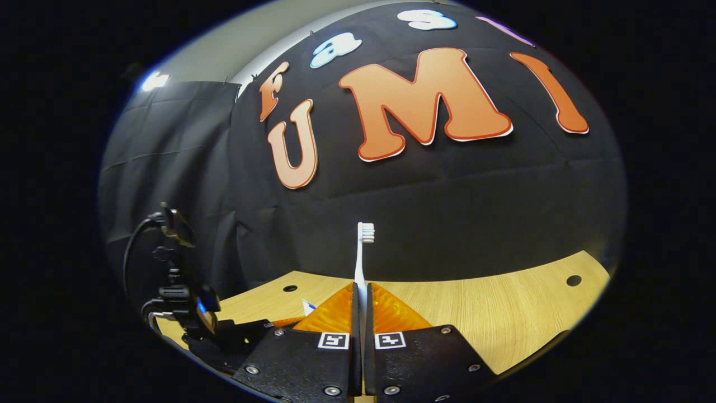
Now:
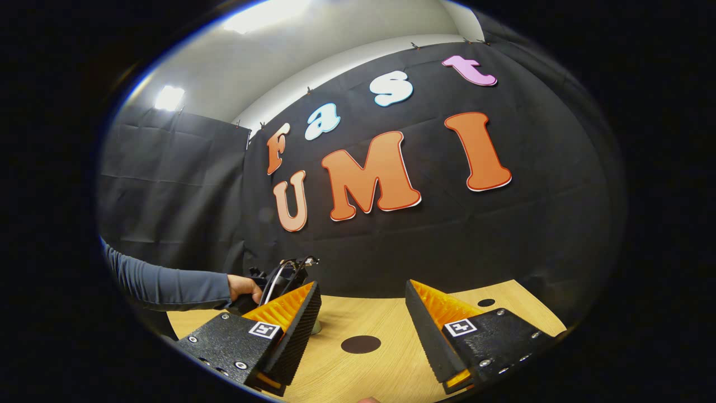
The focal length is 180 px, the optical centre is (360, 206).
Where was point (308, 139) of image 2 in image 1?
[315, 67]
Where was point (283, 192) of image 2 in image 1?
[281, 136]
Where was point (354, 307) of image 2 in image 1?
[410, 304]
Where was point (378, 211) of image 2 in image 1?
[446, 141]
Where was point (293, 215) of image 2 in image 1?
[296, 164]
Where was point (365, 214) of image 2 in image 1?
[423, 146]
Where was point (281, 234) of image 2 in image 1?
[281, 195]
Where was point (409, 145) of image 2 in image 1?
[476, 64]
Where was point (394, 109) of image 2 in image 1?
[440, 33]
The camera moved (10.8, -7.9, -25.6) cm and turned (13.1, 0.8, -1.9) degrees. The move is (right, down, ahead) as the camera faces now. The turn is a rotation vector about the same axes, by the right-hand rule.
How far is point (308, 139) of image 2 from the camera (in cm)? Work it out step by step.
Same point in image 1: (315, 67)
Lens distortion: too large to triangulate
Depth ≈ 81.1 cm
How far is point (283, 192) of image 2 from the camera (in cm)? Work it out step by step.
Same point in image 1: (281, 136)
Lens distortion: too large to triangulate
Depth ≈ 87.0 cm
